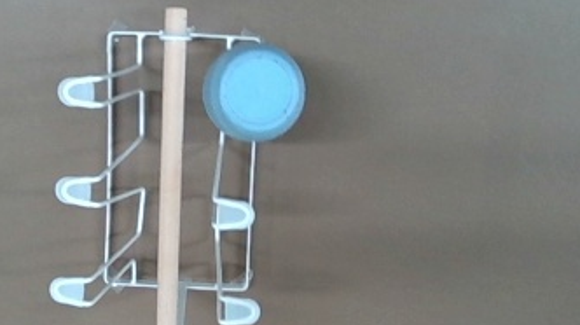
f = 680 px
is the light-blue cup located at [252, 84] thinner than 10 cm across Yes
